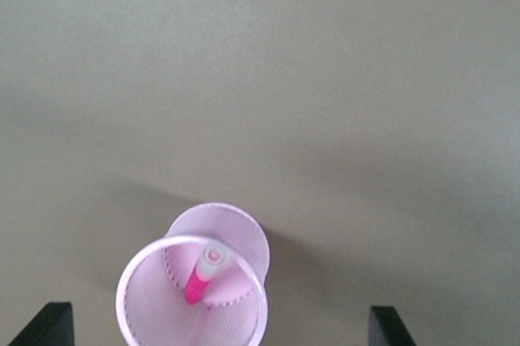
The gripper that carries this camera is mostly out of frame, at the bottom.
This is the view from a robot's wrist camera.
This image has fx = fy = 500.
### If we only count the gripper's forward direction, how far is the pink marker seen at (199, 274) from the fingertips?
127 mm.

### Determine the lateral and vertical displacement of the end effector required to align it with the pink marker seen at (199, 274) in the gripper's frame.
21 mm to the left and 24 mm down.

